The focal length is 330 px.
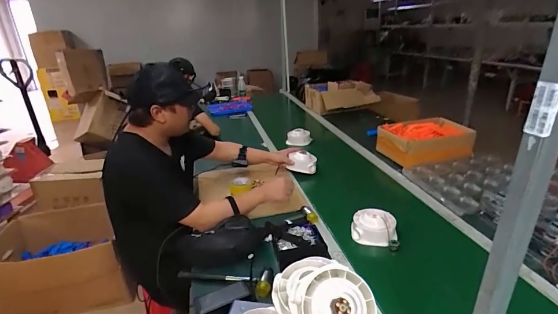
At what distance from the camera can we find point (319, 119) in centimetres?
202.1

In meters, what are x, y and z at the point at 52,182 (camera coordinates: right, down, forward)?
(-1.472, 0.164, 2.114)

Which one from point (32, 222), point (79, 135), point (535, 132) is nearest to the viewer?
point (535, 132)

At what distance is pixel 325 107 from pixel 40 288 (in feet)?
5.658

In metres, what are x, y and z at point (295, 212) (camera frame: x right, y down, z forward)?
(0.055, 0.188, 1.092)

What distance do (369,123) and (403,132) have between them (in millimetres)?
543

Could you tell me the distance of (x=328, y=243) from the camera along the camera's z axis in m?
0.972

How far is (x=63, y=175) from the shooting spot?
6.901 feet

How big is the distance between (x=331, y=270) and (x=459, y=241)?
0.648 meters

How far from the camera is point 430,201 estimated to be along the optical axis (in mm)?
1175

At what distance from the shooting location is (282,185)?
113.9cm

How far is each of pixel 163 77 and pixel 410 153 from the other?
986 mm

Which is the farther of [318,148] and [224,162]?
[318,148]

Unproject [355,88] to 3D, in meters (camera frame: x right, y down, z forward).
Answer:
(0.478, -0.428, 2.029)

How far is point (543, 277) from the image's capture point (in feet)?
2.703

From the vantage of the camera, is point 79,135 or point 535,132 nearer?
point 535,132

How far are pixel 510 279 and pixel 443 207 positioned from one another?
2.554ft

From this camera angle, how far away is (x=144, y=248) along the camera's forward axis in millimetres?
1465

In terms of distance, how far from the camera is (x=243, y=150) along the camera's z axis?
1.348 m

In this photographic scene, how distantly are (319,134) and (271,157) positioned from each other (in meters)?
0.660

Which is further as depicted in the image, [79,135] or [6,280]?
[79,135]

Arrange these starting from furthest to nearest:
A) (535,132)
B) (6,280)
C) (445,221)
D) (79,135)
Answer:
(79,135), (6,280), (445,221), (535,132)

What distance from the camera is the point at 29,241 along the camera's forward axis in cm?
166.2
